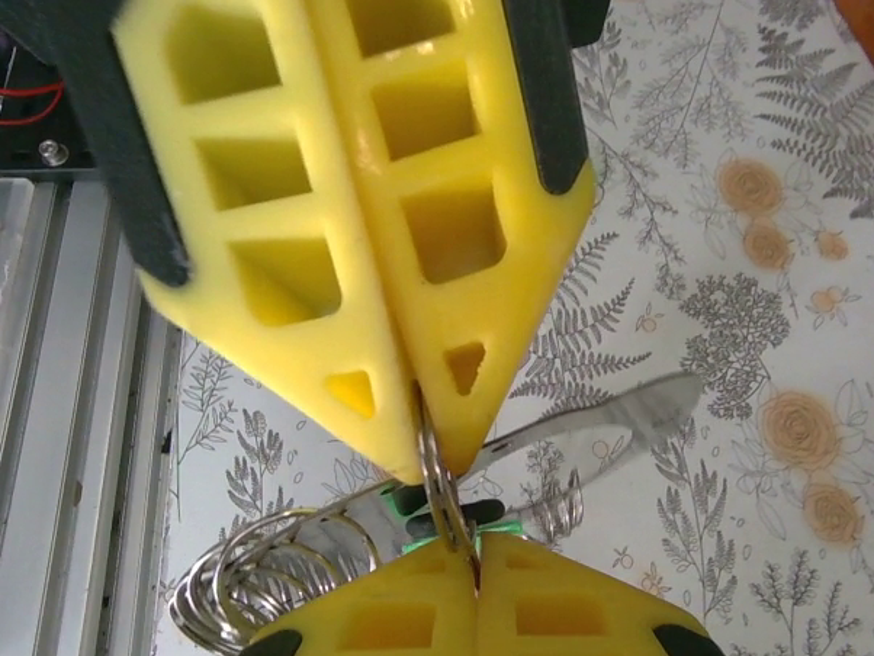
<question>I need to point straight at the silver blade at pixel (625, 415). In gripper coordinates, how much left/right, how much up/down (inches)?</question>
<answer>right: 3.1 inches, then down: 3.1 inches</answer>
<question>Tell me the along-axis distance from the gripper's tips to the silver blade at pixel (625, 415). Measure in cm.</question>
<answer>roughly 17.1 centimetres</answer>
